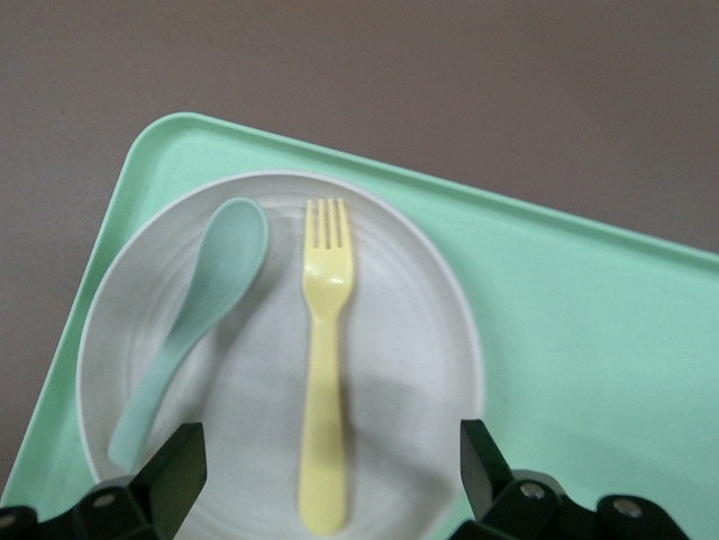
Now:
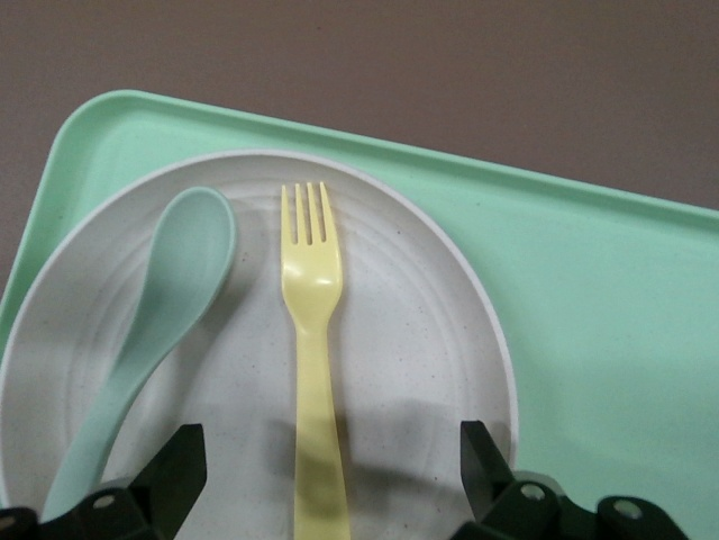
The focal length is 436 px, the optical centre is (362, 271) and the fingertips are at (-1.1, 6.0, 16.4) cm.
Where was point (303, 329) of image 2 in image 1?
[318, 317]
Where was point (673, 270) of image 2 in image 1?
[634, 291]
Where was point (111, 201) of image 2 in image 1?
[172, 206]
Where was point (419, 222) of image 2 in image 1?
[414, 237]
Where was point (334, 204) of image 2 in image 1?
[349, 217]
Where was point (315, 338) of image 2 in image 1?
[327, 325]
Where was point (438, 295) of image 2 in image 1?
[430, 298]
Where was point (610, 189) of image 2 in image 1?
[585, 219]
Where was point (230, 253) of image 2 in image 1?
[263, 252]
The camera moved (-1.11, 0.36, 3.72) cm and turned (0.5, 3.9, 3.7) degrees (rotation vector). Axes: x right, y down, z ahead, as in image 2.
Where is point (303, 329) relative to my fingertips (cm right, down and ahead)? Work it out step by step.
In image 1: (318, 317)
Lens distortion: small
With the camera's turn undone = (318, 317) rotated by (-0.5, -3.9, -3.7) degrees = (291, 325)
Disparity in x = 291 − 303 = -12 px
Pixels from centre = 291 − 362 = -71 px
Depth = (focal length × move right − pixels from centre × move ahead) ÷ disparity = (436 × (-1.11) − (-71) × 3.72) ÷ (-12) = (-483.96 − (-264.12)) ÷ (-12) = -219.84 ÷ (-12) = 18.3 cm
Right of the camera = (x − centre x) × depth ÷ focal length = (303 − 362) × 18.3 ÷ 436 = -2.5 cm
Down from the camera = (y − centre y) × depth ÷ focal length = (329 − 271) × 18.3 ÷ 436 = 2.4 cm
From the fingertips = (right, down, depth) − fingertips = (-2.5, 2.4, 18.3) − (-1.1, 6.0, 16.4) = (-1.4, -3.6, 1.9) cm
Between the fingers? no
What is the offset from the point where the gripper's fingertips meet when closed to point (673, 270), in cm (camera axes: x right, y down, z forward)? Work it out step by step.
In image 1: (634, 291)
Lens distortion: small
With the camera's turn undone = (634, 291) rotated by (-0.5, -3.9, -3.7) degrees = (595, 278)
Disparity in x = 595 − 673 = -78 px
Pixels from centre = 595 − 362 = 233 px
Depth = (focal length × move right − pixels from centre × move ahead) ÷ disparity = (436 × (-1.11) − 233 × 3.72) ÷ (-78) = (-483.96 − 866.76) ÷ (-78) = -1350.72 ÷ (-78) = 17.3 cm
Right of the camera ≈ 12.5 cm
Down from the camera ≈ 0.0 cm
From the fingertips = (right, down, depth) − fingertips = (12.5, 0.0, 17.3) − (-1.1, 6.0, 16.4) = (13.6, -6.0, 0.9) cm
Between the fingers? no
